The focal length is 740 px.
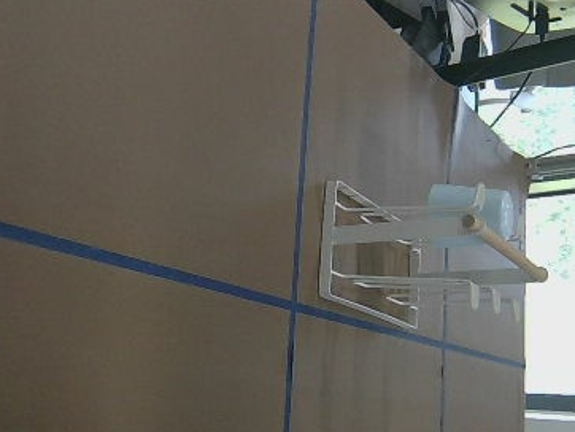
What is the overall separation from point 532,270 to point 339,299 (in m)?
0.23

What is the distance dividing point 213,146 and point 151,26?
116 millimetres

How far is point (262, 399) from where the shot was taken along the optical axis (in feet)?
2.27

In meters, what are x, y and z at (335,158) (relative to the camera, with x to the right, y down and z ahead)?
(0.055, -0.065, 0.852)

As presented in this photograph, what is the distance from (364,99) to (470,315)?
438 mm

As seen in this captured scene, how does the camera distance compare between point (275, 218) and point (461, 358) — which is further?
point (461, 358)

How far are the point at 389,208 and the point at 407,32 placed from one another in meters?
0.45

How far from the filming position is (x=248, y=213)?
0.70m

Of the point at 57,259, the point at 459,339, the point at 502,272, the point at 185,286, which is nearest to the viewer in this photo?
the point at 57,259

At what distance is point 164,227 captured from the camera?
1.979 ft

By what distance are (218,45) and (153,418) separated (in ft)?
1.11

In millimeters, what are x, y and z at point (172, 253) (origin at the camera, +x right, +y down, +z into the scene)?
(-95, 31, 608)

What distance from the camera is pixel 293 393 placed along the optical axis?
0.74m

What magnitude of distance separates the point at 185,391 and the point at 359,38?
20.23 inches

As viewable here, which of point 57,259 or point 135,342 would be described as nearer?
point 57,259

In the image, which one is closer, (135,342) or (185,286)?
(135,342)

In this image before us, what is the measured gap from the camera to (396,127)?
0.99 meters

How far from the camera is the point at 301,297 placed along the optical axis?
0.77 m

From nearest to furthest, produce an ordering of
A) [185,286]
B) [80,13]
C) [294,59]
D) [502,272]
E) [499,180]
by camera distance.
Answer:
1. [80,13]
2. [185,286]
3. [294,59]
4. [502,272]
5. [499,180]

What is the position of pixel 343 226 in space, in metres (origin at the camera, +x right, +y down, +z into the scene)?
(0.064, 0.012, 0.849)

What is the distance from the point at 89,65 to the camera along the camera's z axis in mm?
554

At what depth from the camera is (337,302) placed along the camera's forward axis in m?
0.82

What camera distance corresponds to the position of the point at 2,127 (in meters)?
0.48
